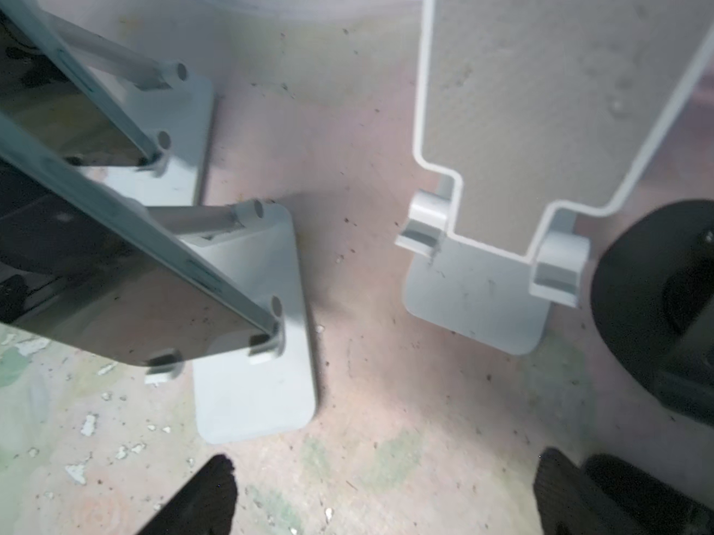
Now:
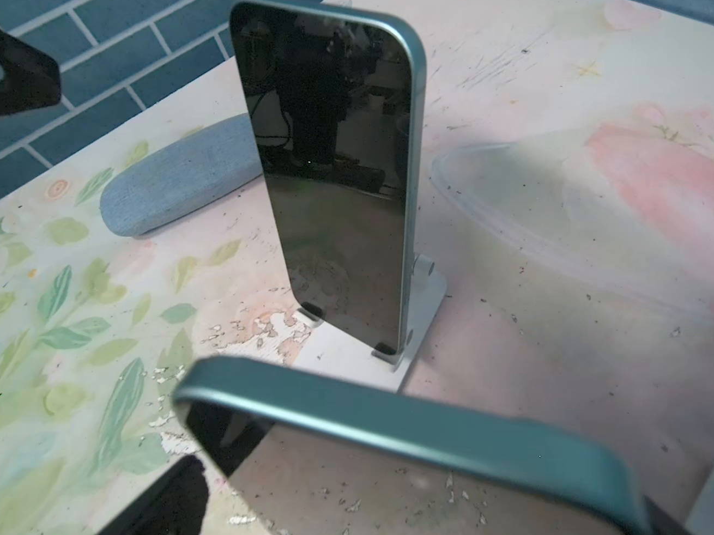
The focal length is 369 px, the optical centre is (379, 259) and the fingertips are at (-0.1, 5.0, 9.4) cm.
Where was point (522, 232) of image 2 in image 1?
out of view
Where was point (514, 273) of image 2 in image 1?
[276, 42]
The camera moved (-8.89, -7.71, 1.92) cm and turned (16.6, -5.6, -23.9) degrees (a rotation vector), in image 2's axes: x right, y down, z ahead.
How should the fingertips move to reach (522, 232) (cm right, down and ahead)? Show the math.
Match in image 1: out of view, so can't triangulate
Estimated depth ≈ 26.3 cm
Right of the camera = (x − centre x) × depth ÷ focal length = (522 − 379) × 26.3 ÷ 369 = 10.2 cm
Down from the camera = (y − centre y) × depth ÷ focal length = (232 − 259) × 26.3 ÷ 369 = -1.9 cm
Offset = (right, down, depth) − fingertips = (10.2, -1.9, 26.3) − (-0.1, 5.0, 9.4) = (10.3, -6.9, 16.9) cm
Would closing now pinch that exact spot? no
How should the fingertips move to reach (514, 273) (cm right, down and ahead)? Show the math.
Match in image 1: (276, 42)
Lens distortion: small
With the camera's turn undone = (276, 42) rotated by (-16.6, 5.6, 23.9) degrees = (386, 155)
Disparity in x = 386 − 514 = -128 px
Pixels from centre = 386 − 379 = 7 px
Depth = (focal length × move right − pixels from centre × move ahead) ÷ disparity = (369 × (-8.89) − 7 × 1.92) ÷ (-128) = (-3280.41 − 13.44) ÷ (-128) = -3293.85 ÷ (-128) = 25.7 cm
Right of the camera = (x − centre x) × depth ÷ focal length = (514 − 379) × 25.7 ÷ 369 = 9.4 cm
Down from the camera = (y − centre y) × depth ÷ focal length = (273 − 259) × 25.7 ÷ 369 = 1.0 cm
Offset = (right, down, depth) − fingertips = (9.4, 1.0, 25.7) − (-0.1, 5.0, 9.4) = (9.5, -4.0, 16.3) cm
Would closing now pinch that exact spot? no
